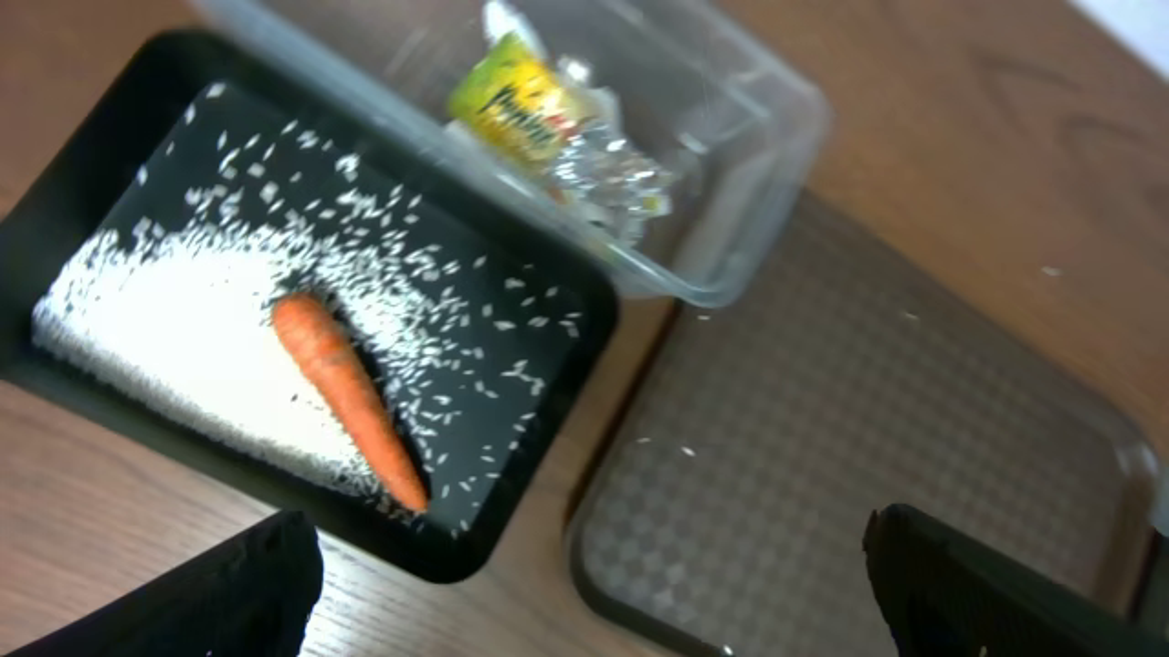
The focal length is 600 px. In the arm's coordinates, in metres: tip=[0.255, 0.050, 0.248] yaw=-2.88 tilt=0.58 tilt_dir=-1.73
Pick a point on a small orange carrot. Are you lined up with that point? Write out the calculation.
Small orange carrot: pixel (315, 340)
Going straight down, the gripper lands at: (469, 417)
Error right in the image ≈ -0.080 m
Error up in the image ≈ 0.041 m
Image right, in the arm's axes = (cos(yaw), sin(yaw)) = (cos(-2.88), sin(-2.88)) = (-0.966, -0.259)
Image up, in the arm's axes = (-sin(yaw), cos(yaw)) = (0.259, -0.966)
Move = error right * image right + error up * image up = -0.080 * (-0.966, -0.259) + 0.041 * (0.259, -0.966) = (0.088, -0.019) m
Target = tip + move = (0.255, 0.050) + (0.088, -0.019) = (0.343, 0.031) m
Length of the move = sqrt(0.088^2 + (-0.019)^2) = 0.090 m
Lined up (within 0.02 m)? 0.090 >= 0.02, so no
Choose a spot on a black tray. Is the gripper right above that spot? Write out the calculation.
Black tray: pixel (75, 199)
Going straight down, the gripper lands at: (469, 417)
Error right in the image ≈ -0.198 m
Error up in the image ≈ 0.110 m
Image right, in the arm's axes = (cos(yaw), sin(yaw)) = (cos(-2.88), sin(-2.88)) = (-0.966, -0.259)
Image up, in the arm's axes = (-sin(yaw), cos(yaw)) = (0.259, -0.966)
Move = error right * image right + error up * image up = -0.198 * (-0.966, -0.259) + 0.110 * (0.259, -0.966) = (0.220, -0.055) m
Target = tip + move = (0.255, 0.050) + (0.220, -0.055) = (0.475, -0.005) m
Length of the move = sqrt(0.220^2 + (-0.055)^2) = 0.227 m
Lined up (within 0.02 m)? 0.227 >= 0.02, so no
